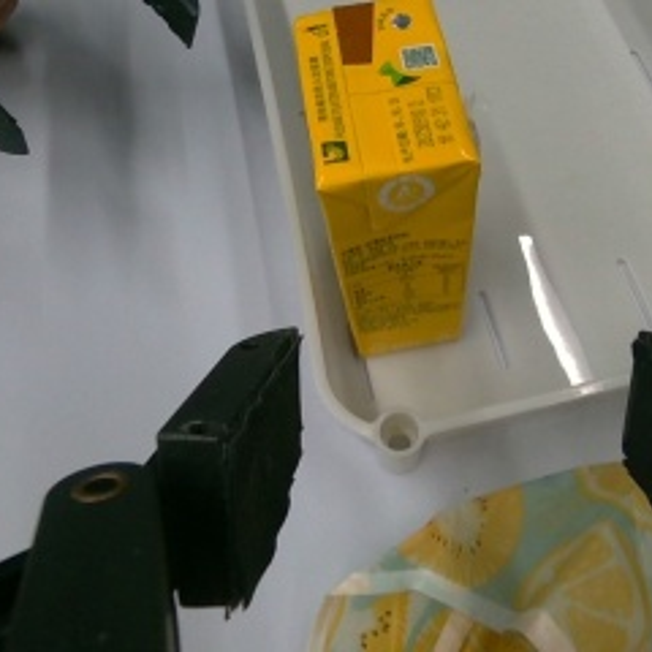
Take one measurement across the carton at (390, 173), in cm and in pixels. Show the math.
Actual span ≈ 4.1 cm
Opposite edges: (316, 189), (479, 156)
Span in the image = √((479 - 316)² + (189 - 156)²) = 166 px
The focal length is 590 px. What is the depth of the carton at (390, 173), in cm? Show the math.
Depth = focal length × actual span / span in the image = 590 × 4.1 / 166 = 14.6 cm
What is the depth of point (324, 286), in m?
0.225
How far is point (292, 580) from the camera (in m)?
0.206
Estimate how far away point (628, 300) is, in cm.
25.0
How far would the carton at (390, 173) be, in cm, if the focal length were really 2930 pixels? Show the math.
Depth = focal length × actual span / span in the image = 2930 × 4.1 / 166 = 72.4 cm
